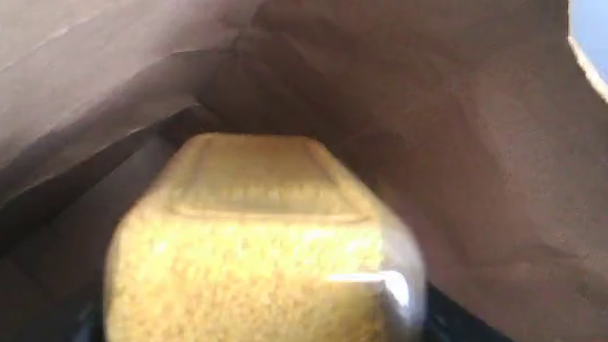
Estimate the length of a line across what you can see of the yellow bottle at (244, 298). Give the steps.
Physical span ≈ 5.2 cm
Opposite edges: (103, 296), (425, 302)
Span in the image = √((425 - 103)² + (302 - 296)²) = 322 px
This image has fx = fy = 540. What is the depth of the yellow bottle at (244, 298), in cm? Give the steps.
Distance from the camera = focal length · physical span / span in the image = 540 · 5.2 / 322 = 8.7 cm
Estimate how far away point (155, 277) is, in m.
0.082
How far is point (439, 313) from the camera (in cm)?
9.3
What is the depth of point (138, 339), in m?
0.083
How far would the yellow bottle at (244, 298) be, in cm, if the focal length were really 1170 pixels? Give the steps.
Distance from the camera = focal length · physical span / span in the image = 1170 · 5.2 / 322 = 18.9 cm
